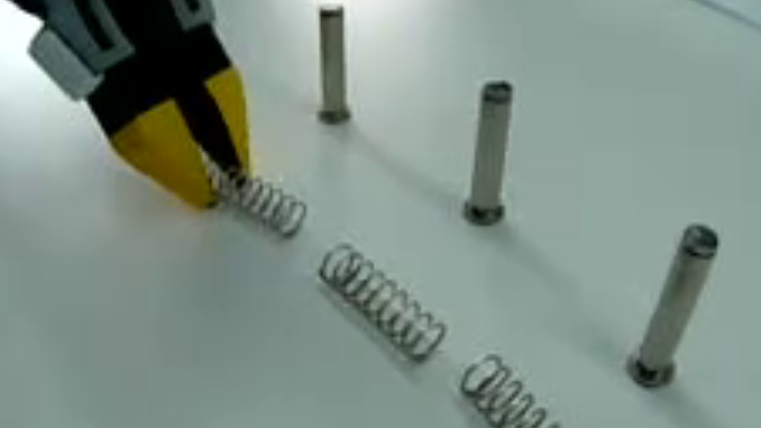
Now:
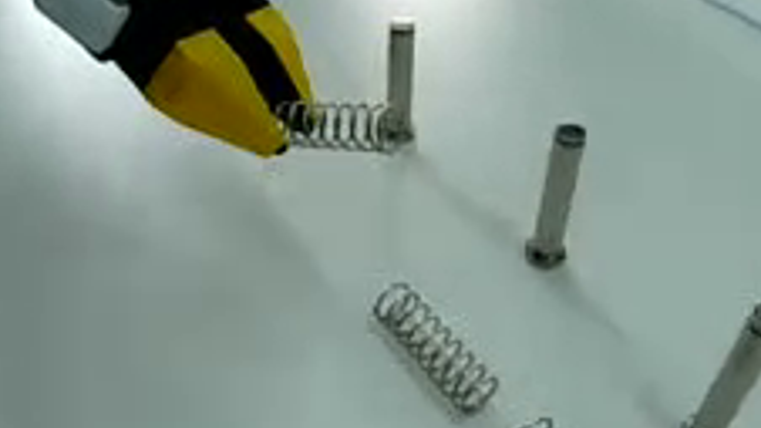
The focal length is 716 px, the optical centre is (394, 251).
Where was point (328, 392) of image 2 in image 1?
[281, 353]
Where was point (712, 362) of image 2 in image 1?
[651, 293]
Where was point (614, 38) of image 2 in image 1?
[542, 13]
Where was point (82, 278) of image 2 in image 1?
[38, 269]
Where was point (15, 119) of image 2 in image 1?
out of view
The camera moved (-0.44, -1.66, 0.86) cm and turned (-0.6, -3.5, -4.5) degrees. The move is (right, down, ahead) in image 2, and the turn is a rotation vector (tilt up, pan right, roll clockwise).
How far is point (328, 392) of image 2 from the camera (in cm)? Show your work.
In image 1: (281, 353)
Lens distortion: small
Without the rotation = (281, 353) rotated by (0.6, 3.5, 4.5) degrees = (318, 337)
Disparity in y = 337 - 392 = -55 px
Pixels from centre = 337 - 251 = 86 px
Depth = (focal length * move down - pixels from centre * move ahead) / disparity = (716 * (-1.66) - 86 * 0.86) / (-55) = (-1188.56 - 73.96) / (-55) = -1262.52 / (-55) = 23.0 cm
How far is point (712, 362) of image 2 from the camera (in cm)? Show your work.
In image 1: (651, 293)
Lens distortion: too large to triangulate
Depth by eye: about 24.0 cm
